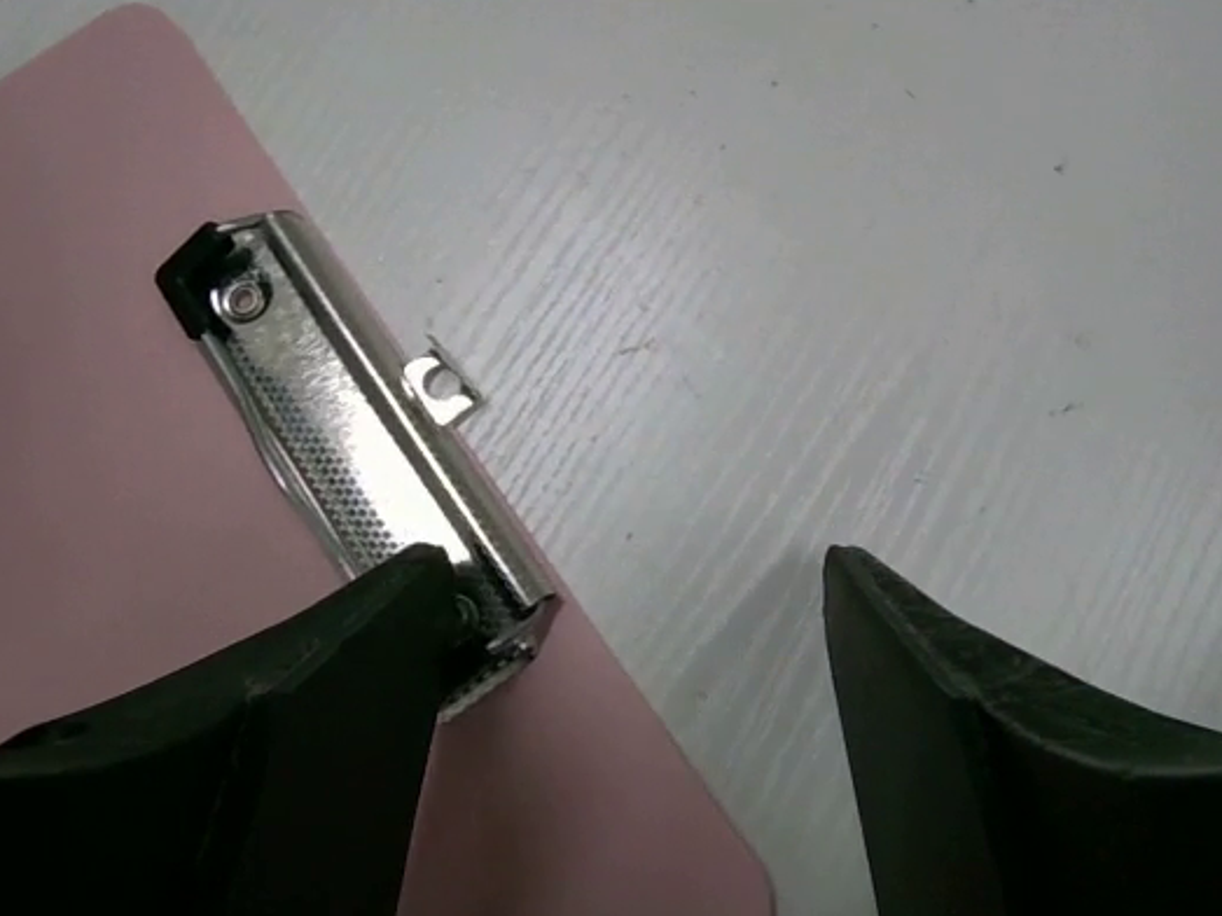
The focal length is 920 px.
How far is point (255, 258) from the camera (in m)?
0.161
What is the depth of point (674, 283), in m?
0.161
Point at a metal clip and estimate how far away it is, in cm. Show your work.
Position in the image: (351, 421)
Edge pixels: (222, 225), (534, 654)
Size in the image = √((534 - 222)² + (654 - 225)²) = 530 px
Physical size ≈ 9.4 cm
Distance from the camera = focal length · physical size / size in the image = 920 · 9.4 / 530 = 16.3 cm
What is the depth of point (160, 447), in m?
0.161
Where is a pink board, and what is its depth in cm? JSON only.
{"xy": [108, 531], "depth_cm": 15.8}
